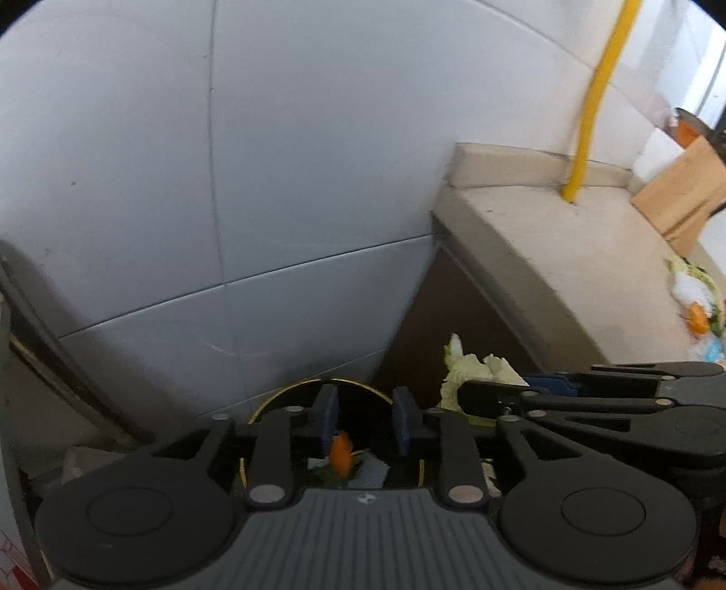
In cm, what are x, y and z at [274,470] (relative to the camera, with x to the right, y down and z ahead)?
(-2.0, 3.4, 6.8)

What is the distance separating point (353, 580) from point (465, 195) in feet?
0.988

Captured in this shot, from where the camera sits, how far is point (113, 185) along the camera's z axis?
14.8cm

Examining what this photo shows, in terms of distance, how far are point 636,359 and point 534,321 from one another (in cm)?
9.9

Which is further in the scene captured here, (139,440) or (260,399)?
(260,399)

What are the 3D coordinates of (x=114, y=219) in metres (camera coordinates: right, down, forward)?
(-0.158, -0.061, 0.165)

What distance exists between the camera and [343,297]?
0.371 metres

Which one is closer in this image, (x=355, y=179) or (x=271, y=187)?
(x=271, y=187)

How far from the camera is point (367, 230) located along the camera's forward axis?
1.002 feet

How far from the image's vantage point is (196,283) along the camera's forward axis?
0.248 m

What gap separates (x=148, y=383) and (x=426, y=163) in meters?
0.354

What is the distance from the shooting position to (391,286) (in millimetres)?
401

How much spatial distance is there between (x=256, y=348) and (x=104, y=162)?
263 millimetres

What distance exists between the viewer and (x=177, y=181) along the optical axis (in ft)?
0.570

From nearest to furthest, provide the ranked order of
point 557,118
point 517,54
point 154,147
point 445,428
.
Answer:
point 445,428, point 154,147, point 517,54, point 557,118

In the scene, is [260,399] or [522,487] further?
[260,399]

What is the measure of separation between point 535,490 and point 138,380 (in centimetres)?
36.2

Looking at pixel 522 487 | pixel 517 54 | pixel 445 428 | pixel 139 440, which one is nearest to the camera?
pixel 522 487

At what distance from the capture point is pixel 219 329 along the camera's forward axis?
0.306 m

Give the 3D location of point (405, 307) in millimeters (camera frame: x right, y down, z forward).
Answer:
(55, -10, 457)

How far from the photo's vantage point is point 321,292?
34.6 cm

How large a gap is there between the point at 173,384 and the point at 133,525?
1.109 ft

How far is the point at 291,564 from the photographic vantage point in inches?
1.65
